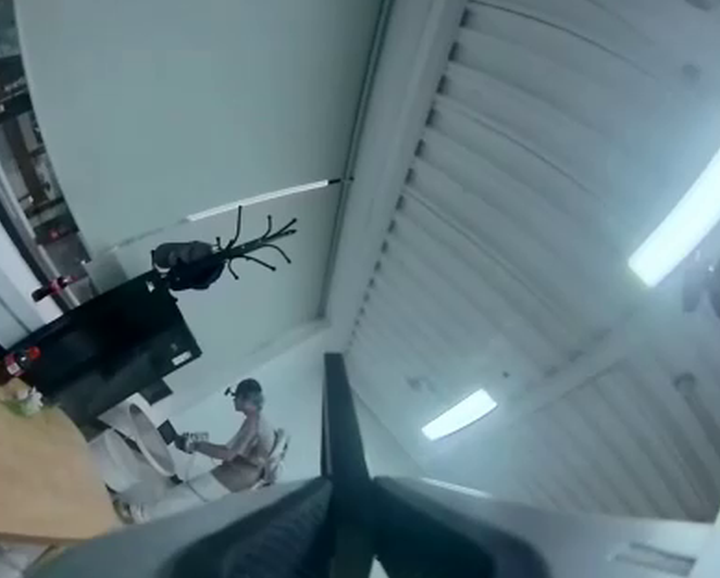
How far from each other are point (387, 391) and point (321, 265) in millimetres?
1938

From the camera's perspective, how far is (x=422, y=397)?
3.02 meters

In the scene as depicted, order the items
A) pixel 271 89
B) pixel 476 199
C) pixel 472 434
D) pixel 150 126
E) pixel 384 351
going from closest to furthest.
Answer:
1. pixel 150 126
2. pixel 271 89
3. pixel 476 199
4. pixel 472 434
5. pixel 384 351

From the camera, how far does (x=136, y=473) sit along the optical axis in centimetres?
130.1

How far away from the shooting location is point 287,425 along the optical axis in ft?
10.43

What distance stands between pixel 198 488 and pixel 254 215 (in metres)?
1.87

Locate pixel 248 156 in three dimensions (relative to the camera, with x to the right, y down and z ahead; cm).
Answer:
(-63.4, -79.7, 153.1)

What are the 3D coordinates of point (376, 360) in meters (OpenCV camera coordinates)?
(0.221, 0.904, 3.447)

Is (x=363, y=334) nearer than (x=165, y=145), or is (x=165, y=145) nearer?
(x=165, y=145)

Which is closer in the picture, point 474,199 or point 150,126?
point 150,126

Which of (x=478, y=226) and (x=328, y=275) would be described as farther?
(x=328, y=275)

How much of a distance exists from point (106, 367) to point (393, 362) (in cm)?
280.6

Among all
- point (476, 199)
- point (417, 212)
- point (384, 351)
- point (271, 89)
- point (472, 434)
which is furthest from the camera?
point (384, 351)

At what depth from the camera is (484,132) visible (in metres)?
1.62

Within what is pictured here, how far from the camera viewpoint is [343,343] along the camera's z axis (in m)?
3.76

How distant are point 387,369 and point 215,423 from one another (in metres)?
2.21

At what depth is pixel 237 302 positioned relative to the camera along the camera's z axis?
7.250ft

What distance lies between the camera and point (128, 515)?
1.05 meters

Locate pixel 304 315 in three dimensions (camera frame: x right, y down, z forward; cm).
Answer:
(-64.0, 30.2, 315.3)

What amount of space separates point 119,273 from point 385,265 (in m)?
2.17

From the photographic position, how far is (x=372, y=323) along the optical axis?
3.23 meters

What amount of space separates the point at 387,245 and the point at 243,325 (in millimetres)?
1534

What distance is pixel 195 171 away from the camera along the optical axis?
4.426 ft
